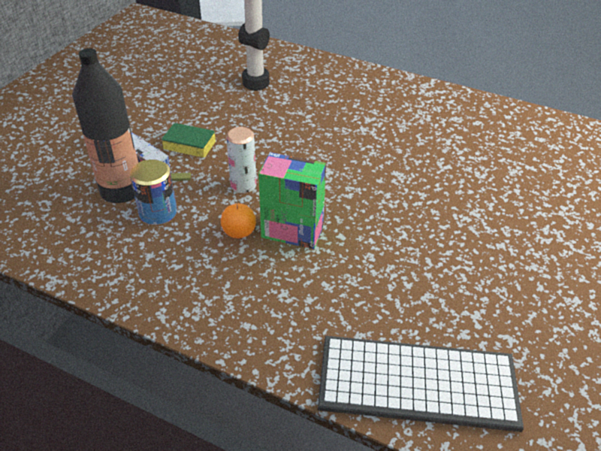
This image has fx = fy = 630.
The bottle at [105, 128] and the box at [291, 200]: distance? Use millimeters. No need to be exact. Return JSON. Answer: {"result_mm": 365}
Compute the depth of the box at [291, 200] in camera coordinates. Use millimeters. No need to be exact. Return JSON. Answer: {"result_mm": 1109}
What's the z-distance of the plug at [180, 177] from the camera? Use millimeters. No need to be exact. Return JSON. Answer: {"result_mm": 1313}
